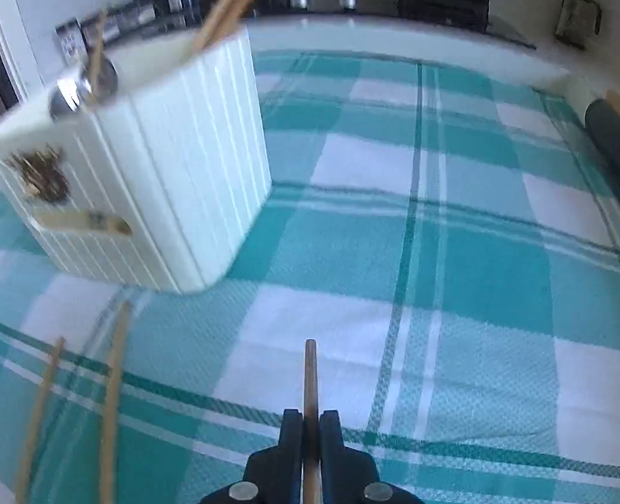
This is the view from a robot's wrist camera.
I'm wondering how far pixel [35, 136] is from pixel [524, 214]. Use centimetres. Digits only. 31.5
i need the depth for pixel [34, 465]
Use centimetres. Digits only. 13.4
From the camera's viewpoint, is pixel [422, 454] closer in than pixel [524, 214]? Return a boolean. True
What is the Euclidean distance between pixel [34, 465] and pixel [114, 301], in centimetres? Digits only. 11.7
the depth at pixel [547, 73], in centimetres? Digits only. 41.2
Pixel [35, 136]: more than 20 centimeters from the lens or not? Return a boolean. False
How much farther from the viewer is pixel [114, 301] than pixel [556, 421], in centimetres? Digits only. 7.1
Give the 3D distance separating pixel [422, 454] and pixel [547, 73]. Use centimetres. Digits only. 55.2
